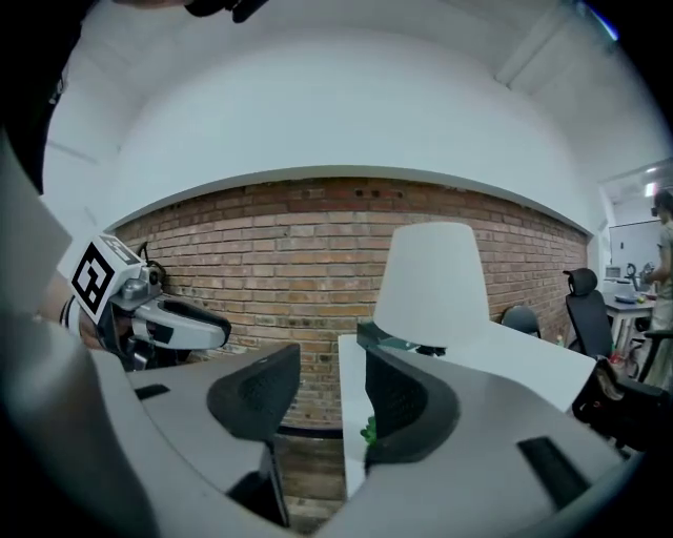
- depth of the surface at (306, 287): 70.1 centimeters.
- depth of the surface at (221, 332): 13.6 centimeters.
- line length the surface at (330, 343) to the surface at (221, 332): 63.9 centimeters.
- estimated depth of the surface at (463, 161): 52.7 centimeters.
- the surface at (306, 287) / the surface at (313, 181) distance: 49.7 centimeters.
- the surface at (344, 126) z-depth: 54.1 centimeters.
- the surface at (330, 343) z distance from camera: 69.9 centimeters.
